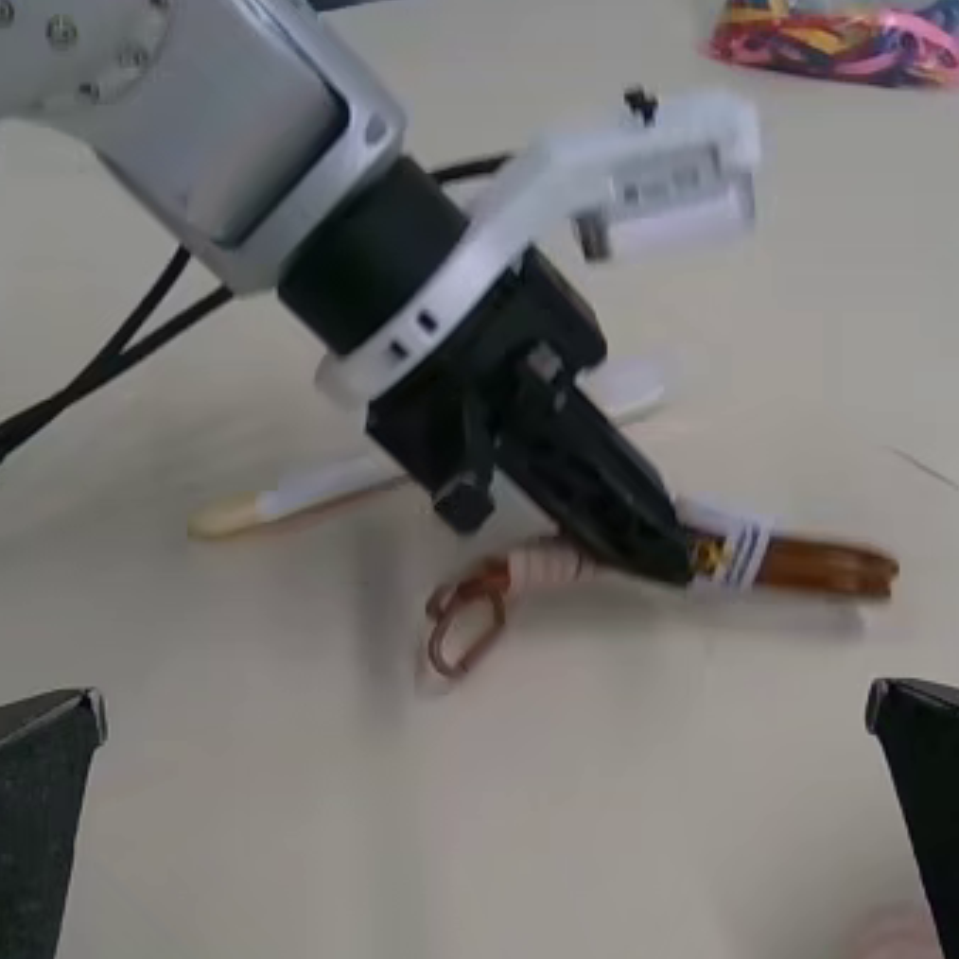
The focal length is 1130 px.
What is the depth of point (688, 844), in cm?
27.6
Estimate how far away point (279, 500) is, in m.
0.357
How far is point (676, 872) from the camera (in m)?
0.269
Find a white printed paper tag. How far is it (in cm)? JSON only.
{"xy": [727, 557], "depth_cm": 31.3}
